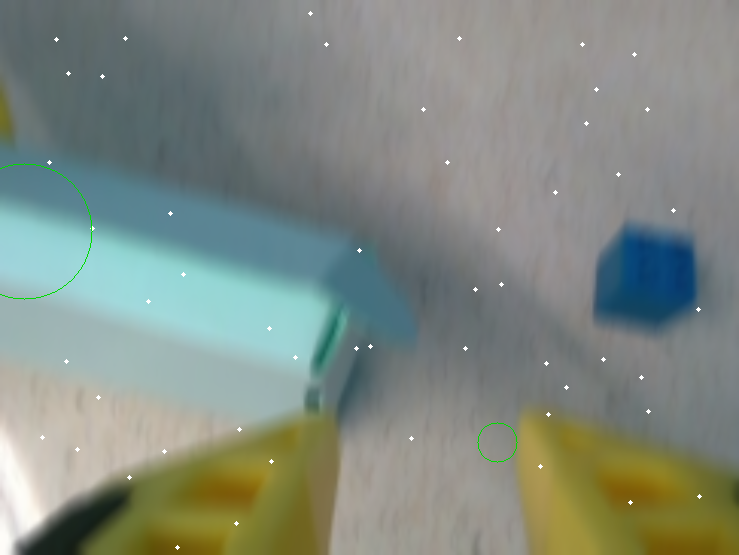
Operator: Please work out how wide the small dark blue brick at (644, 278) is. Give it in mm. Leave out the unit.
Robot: 49
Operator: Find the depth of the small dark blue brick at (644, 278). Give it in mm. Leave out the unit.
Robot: 218
